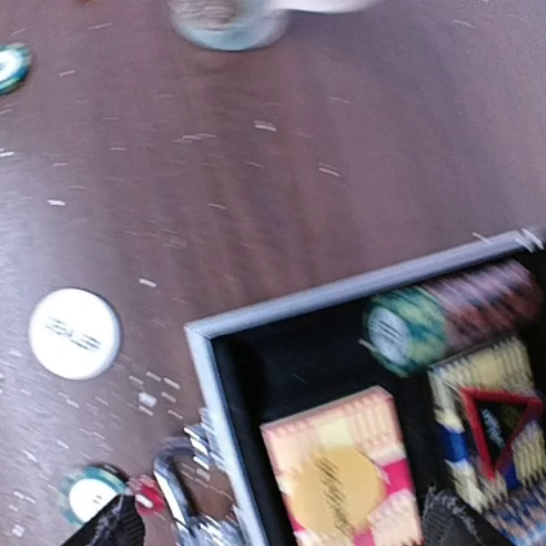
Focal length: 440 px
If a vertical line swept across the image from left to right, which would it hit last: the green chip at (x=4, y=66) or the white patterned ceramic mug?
the white patterned ceramic mug
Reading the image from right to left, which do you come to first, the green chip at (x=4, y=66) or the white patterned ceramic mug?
the white patterned ceramic mug
